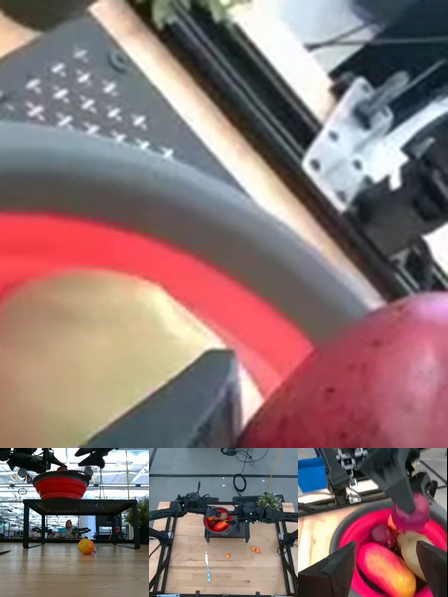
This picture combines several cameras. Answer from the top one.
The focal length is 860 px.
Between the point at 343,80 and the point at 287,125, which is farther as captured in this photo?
the point at 343,80

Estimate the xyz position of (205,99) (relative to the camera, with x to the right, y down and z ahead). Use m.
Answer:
(-0.011, -0.091, 0.636)

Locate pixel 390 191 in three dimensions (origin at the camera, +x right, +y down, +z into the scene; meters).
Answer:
(0.129, -0.025, 0.652)

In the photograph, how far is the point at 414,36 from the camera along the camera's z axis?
3.372 ft

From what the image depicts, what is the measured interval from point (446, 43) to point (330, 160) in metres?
0.41

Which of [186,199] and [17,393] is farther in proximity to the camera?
[186,199]

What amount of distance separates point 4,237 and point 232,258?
0.174 ft

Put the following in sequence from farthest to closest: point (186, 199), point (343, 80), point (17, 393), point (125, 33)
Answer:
1. point (343, 80)
2. point (125, 33)
3. point (186, 199)
4. point (17, 393)

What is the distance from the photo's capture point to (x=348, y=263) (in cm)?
65.2

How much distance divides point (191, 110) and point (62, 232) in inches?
17.73

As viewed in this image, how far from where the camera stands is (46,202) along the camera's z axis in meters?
0.17

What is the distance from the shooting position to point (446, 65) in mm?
987

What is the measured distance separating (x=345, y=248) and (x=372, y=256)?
0.87 inches

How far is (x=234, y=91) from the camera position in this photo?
636 millimetres

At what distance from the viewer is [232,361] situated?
0.10 m

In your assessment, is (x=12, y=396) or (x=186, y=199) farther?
(x=186, y=199)

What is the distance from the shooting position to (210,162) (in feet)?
1.16

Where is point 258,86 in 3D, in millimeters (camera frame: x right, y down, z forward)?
(29, -108, 675)

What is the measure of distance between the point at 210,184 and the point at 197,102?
0.44 m

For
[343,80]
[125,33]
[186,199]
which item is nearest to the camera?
[186,199]

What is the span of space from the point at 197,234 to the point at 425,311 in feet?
0.34

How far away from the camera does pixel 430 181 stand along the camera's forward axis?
0.63 meters

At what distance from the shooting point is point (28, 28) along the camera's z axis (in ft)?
1.78
